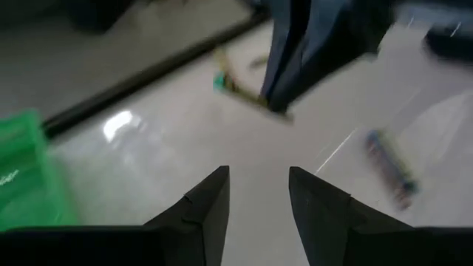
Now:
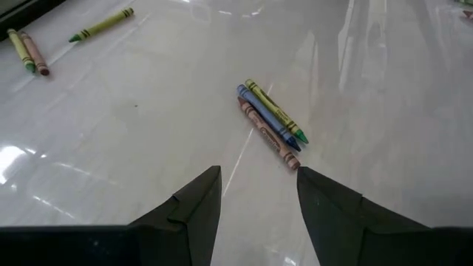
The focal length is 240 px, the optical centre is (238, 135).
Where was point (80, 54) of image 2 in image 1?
[251, 76]
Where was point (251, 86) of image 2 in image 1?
[375, 137]
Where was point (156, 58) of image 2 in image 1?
hidden
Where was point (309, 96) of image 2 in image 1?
[422, 158]
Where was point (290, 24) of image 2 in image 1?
[417, 94]
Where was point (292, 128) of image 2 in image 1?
[403, 179]
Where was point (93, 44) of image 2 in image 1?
[260, 72]
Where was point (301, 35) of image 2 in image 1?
[425, 106]
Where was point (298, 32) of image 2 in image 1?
[423, 103]
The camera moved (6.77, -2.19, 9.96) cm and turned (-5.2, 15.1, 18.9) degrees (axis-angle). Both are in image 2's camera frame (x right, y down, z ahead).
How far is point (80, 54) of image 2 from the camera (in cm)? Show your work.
Same point in image 1: (251, 76)
Lens distortion: small
Corrected for the turn = (251, 76) rotated by (5.2, -15.1, -18.9) degrees = (163, 60)
Shift in x = 163 - 80 = 83 px
Pixels from centre = 163 - 238 = -75 px
Depth = (focal length * move right - pixels from centre * move ahead) / shift = (240 * 6.77 - (-75) * 9.96) / 83 = (1624.8 - (-747)) / 83 = 2371.8 / 83 = 28.6 cm
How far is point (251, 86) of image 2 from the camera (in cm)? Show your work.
Same point in image 1: (375, 137)
Lens distortion: small
Corrected for the turn = (375, 137) rotated by (5.2, -15.1, -18.9) degrees = (293, 86)
Shift in x = 293 - 251 = 42 px
Pixels from centre = 293 - 238 = 55 px
Depth = (focal length * move right - pixels from centre * move ahead) / shift = (240 * 6.77 - 55 * 9.96) / 42 = (1624.8 - 547.8) / 42 = 1077 / 42 = 25.6 cm
